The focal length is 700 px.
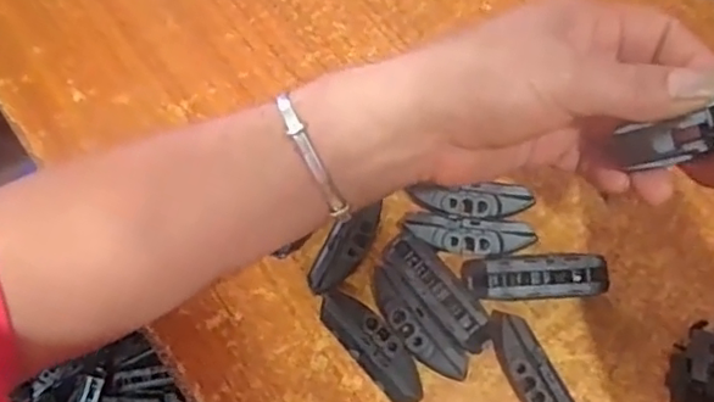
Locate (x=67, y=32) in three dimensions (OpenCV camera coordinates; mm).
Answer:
(-187, -109, 453)

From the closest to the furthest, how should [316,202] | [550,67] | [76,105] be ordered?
1. [550,67]
2. [316,202]
3. [76,105]

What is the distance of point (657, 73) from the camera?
0.891 ft

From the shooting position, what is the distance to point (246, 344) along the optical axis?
380mm

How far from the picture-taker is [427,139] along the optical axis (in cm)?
28.2

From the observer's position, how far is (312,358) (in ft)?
1.24

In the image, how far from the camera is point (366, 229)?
380 millimetres

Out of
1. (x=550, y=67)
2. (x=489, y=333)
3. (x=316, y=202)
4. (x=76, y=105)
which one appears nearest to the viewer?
(x=550, y=67)

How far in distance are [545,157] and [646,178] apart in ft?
0.16

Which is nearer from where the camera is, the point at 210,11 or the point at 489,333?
the point at 489,333

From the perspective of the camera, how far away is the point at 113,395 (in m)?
0.77

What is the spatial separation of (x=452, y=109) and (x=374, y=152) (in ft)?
0.12

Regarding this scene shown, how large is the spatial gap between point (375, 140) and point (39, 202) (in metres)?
0.14

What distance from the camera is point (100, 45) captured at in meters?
0.45

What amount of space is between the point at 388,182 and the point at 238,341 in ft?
0.46

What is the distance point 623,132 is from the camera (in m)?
0.28

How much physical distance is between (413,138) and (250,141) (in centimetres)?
6.6

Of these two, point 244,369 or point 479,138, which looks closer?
point 479,138

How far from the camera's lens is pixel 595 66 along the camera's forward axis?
269 mm

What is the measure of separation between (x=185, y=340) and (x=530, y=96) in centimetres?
22.7

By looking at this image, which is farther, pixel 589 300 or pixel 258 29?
pixel 258 29

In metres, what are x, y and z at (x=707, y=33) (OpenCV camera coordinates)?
(0.218, -0.104, 0.436)

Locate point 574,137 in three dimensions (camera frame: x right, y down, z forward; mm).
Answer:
(99, -29, 320)
